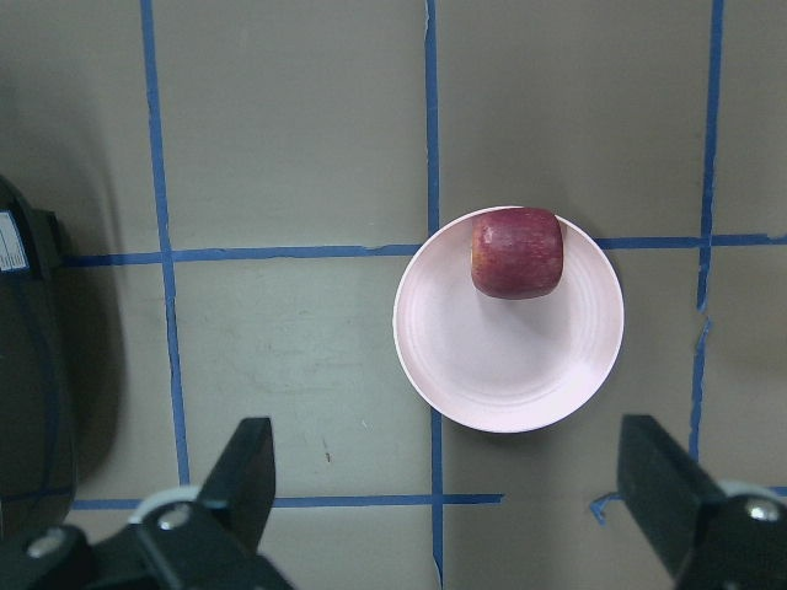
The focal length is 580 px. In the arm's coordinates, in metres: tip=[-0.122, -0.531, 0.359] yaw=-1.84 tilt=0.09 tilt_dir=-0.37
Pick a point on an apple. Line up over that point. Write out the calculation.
Apple: pixel (518, 240)
Where the gripper would land: (422, 291)
Error right in the picture ≈ 0.072 m
Error up in the picture ≈ 0.045 m
Picture right, in the arm's axes = (cos(yaw), sin(yaw)) = (cos(-1.84), sin(-1.84)) = (-0.266, -0.964)
Picture up, in the arm's axes = (-sin(yaw), cos(yaw)) = (0.964, -0.266)
Move = error right × picture right + error up × picture up = 0.072 × (-0.266, -0.964) + 0.045 × (0.964, -0.266) = (0.024, -0.081) m
New position = tip + move = (-0.122, -0.531) + (0.024, -0.081) = (-0.098, -0.612) m
Distance to move = √(0.024² + (-0.081)²) = 0.084 m
Already lined up (within 0.02 m)? 0.084 ≥ 0.02, so no
